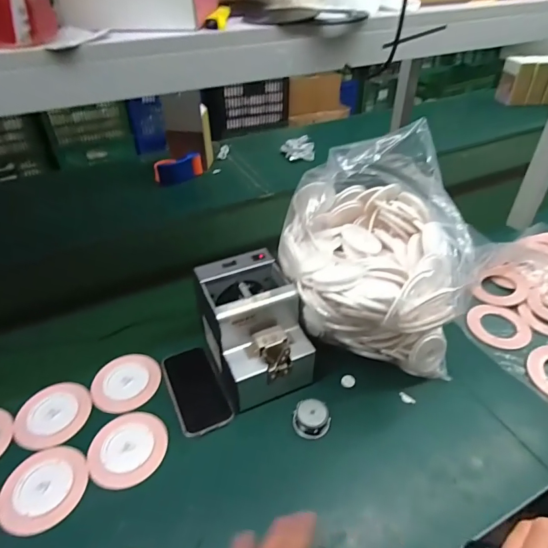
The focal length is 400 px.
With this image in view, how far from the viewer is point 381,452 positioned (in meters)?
0.546

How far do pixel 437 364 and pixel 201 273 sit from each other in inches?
15.25

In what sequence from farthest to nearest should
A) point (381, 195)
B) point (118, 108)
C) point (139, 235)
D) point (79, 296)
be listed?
point (118, 108) → point (139, 235) → point (79, 296) → point (381, 195)

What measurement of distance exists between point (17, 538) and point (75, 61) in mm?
540

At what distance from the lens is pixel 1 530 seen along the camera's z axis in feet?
1.535

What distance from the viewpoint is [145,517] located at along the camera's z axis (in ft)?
1.572

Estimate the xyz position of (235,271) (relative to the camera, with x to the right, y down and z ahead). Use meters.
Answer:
(-0.059, -0.004, 0.612)

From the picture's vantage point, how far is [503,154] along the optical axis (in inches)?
49.10

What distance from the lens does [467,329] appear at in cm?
68.3

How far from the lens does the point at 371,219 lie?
0.649 m

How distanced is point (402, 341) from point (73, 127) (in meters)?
2.300

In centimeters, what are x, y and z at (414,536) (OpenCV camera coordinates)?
(16.6, 31.0, 47.0)

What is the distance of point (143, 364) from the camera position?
64.2 centimetres

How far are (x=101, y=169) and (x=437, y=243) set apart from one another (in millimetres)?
1073

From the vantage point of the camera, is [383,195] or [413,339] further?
[383,195]

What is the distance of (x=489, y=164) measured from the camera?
4.193 ft

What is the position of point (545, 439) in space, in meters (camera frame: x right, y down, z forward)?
(0.375, 0.229, 0.551)

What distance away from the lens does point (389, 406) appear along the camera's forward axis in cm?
59.2

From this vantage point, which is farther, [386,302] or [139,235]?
[139,235]

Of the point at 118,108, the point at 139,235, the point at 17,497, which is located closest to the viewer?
the point at 17,497

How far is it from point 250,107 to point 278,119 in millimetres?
209

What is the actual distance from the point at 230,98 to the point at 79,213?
1442 mm

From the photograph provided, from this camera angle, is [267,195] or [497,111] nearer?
[267,195]
